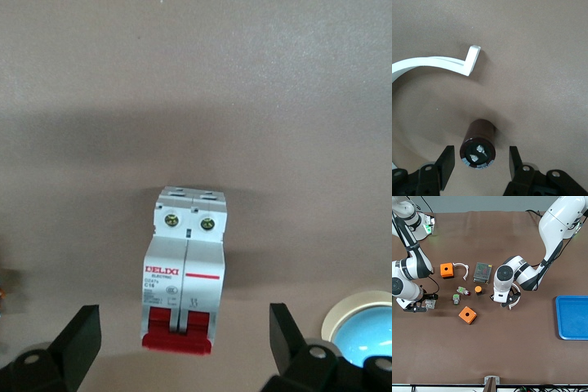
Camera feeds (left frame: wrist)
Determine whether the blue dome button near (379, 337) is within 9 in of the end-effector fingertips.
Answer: yes
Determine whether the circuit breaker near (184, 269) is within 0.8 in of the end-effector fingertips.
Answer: no
